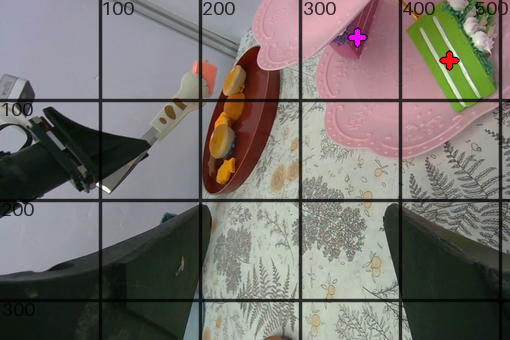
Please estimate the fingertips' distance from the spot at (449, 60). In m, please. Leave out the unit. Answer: 0.152
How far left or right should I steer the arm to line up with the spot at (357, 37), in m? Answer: right: 0.063
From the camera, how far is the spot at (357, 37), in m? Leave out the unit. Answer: 0.328
